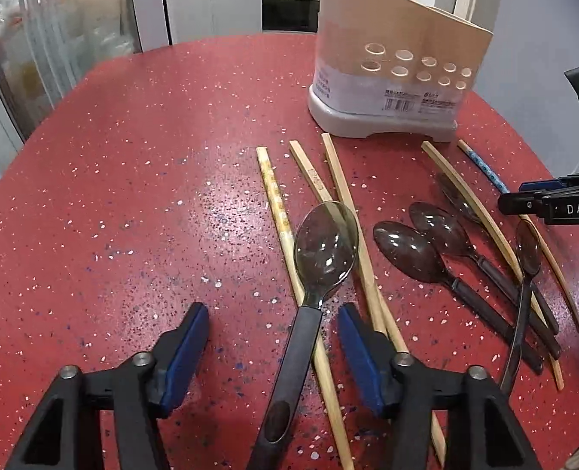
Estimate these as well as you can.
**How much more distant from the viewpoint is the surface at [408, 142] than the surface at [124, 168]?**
About 0.039 m

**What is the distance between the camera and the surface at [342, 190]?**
About 0.162 m

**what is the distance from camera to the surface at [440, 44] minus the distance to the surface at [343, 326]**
About 0.031 m

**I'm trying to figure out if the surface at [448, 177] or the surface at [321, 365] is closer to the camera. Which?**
The surface at [321, 365]

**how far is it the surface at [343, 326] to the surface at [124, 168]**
About 0.201 m

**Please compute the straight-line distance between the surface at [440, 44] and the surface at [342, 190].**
About 0.152 m

